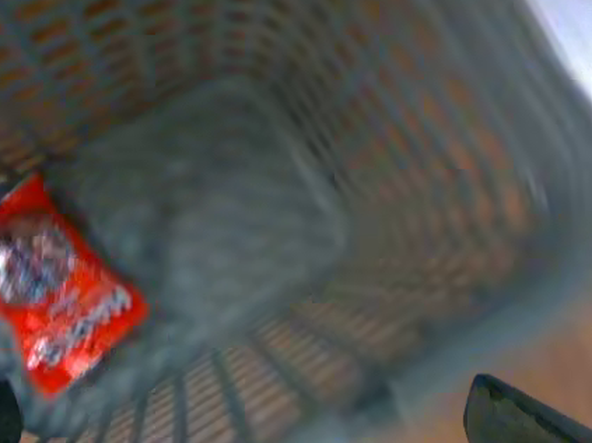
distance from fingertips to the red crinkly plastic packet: 33.9 centimetres
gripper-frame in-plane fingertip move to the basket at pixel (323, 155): Right 7.2 centimetres, down 4.0 centimetres
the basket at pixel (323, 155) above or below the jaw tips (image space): Above
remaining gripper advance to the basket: 34.2 centimetres
